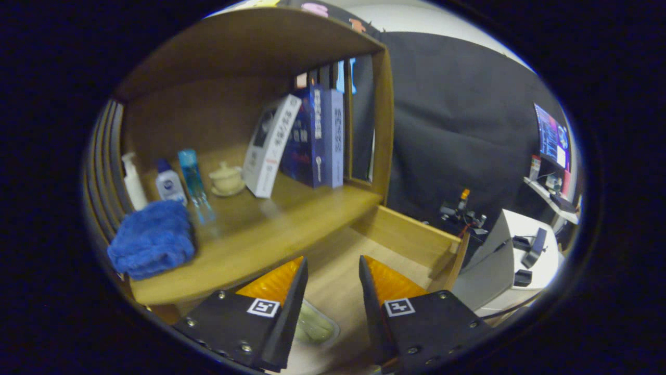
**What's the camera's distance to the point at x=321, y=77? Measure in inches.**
12.9

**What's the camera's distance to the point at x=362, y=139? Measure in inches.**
34.9

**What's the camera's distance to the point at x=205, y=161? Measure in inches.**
13.6

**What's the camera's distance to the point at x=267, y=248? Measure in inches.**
7.9

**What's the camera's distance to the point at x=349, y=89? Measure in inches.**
12.0

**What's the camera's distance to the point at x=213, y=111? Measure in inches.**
12.0

